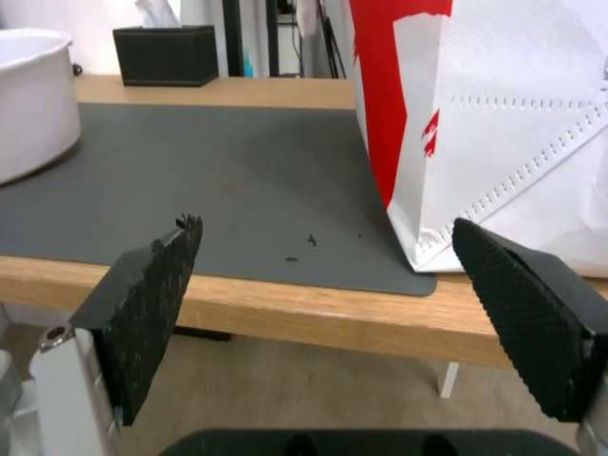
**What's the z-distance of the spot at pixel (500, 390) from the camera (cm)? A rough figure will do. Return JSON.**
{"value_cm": 105}

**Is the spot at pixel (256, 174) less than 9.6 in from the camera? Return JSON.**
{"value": false}

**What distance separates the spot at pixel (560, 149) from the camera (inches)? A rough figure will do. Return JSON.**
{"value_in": 8}

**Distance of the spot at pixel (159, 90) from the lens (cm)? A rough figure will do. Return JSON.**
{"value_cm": 72}

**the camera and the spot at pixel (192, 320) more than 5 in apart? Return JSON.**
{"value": true}

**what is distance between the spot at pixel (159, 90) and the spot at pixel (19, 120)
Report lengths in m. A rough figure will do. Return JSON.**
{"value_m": 0.40}

